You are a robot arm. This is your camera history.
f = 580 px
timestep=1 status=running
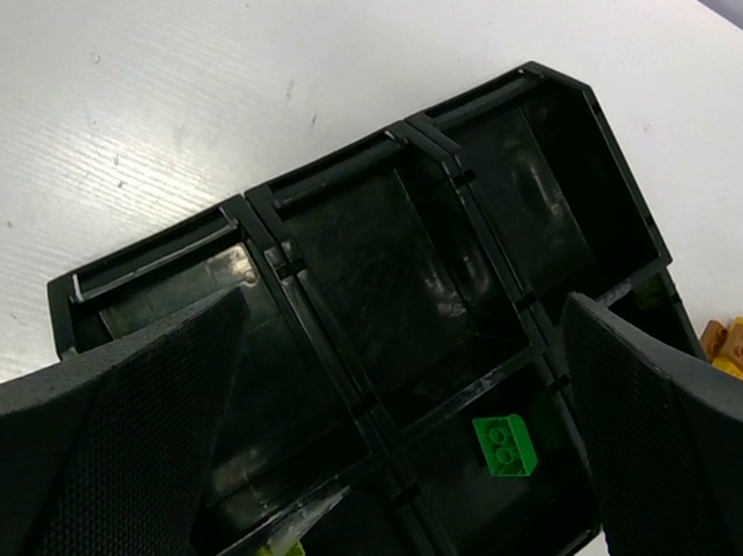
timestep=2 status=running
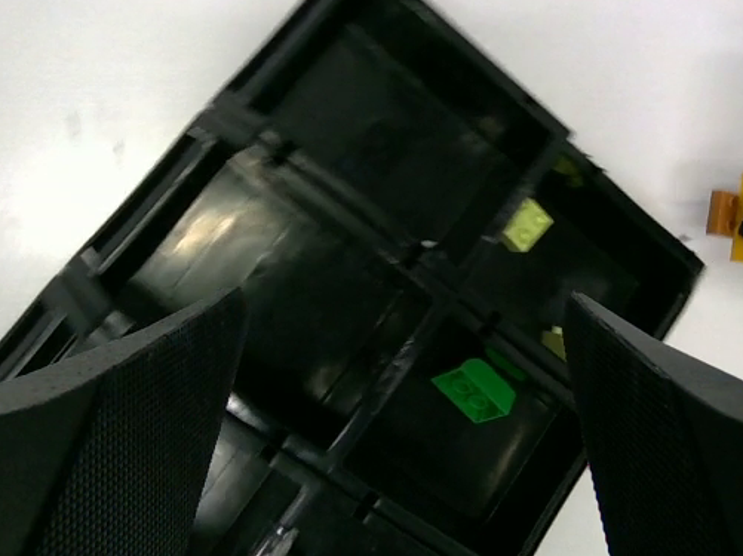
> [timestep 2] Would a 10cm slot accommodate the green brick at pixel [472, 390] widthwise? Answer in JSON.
{"estimate": true}
